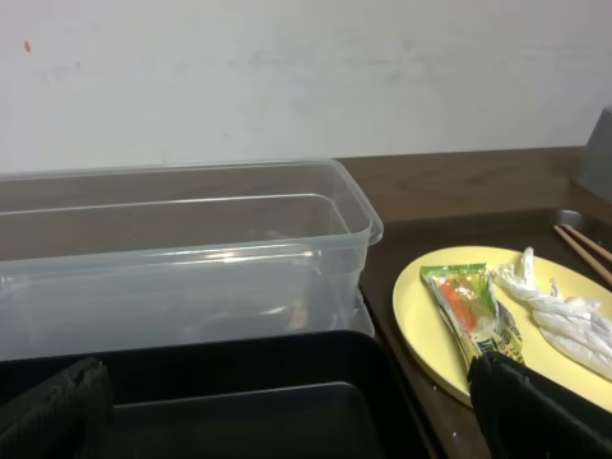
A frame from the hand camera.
Question: Suppose the picture is rotated 180 degrees. Which side of the gripper would the white tissue then be on, right or left?
Answer: left

Question: Coming at the white tissue from the side nearest the gripper: is that from the left or right in the image?
Answer: left

